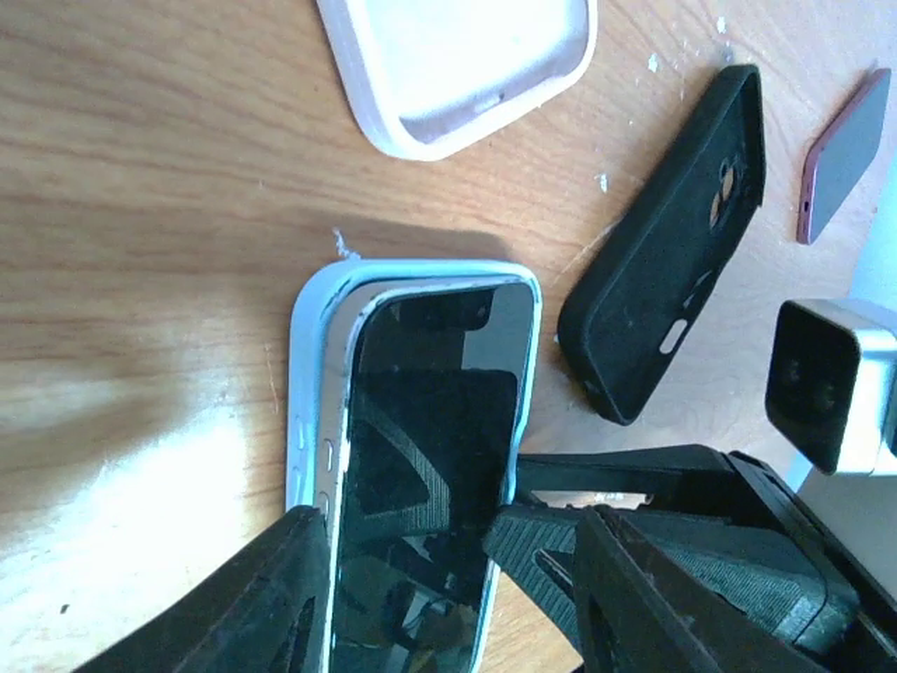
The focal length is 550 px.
Input: Is the black phone case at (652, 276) at a distance of less than 20 inches from the tips of the gripper fingers? Return a boolean.
Output: True
Input: Is the purple-edged phone at (838, 157) less than 40 inches from the gripper's fingertips? Return a boolean.
Output: True
